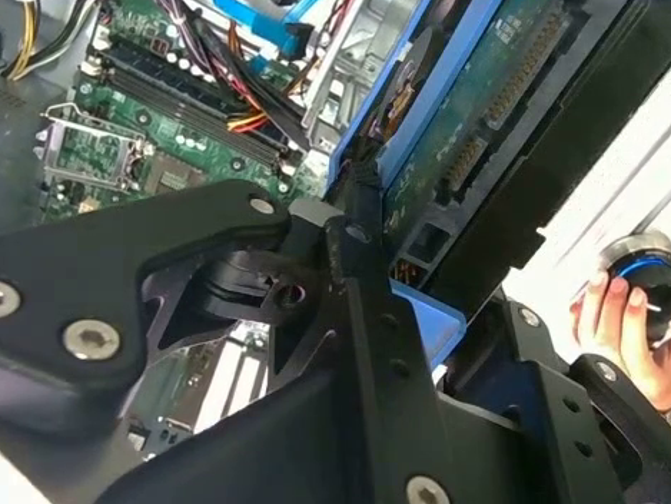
Compute the depth of the point at <236, 50> in camera coordinates.
(a) 35 centimetres
(b) 92 centimetres
(c) 22 centimetres
(d) 57 centimetres
a
Quick one: the point at <644, 208> or the point at <507, 380>, which is farther out from the camera?
(a) the point at <507, 380>
(b) the point at <644, 208>
b
Does the point at <125, 99> sit beyond the 80 centimetres mark from the camera?
(a) No
(b) Yes
a
Please report the distance between the lens and the point at <424, 384>.
(a) 8 centimetres
(b) 13 centimetres
a
Give me the range from the camera to the point at <505, 241>.
(a) 17 centimetres
(b) 11 centimetres
b
